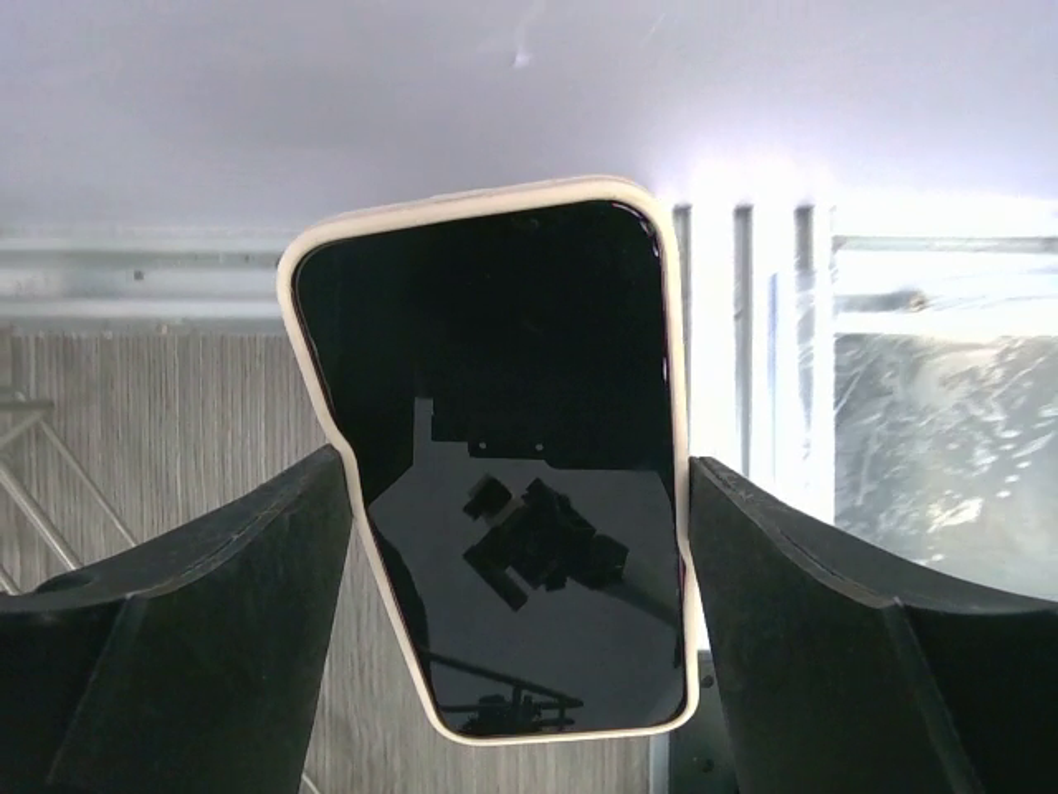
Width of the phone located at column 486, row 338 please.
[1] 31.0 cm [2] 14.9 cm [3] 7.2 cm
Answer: 3
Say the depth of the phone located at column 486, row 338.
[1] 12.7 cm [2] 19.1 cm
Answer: 1
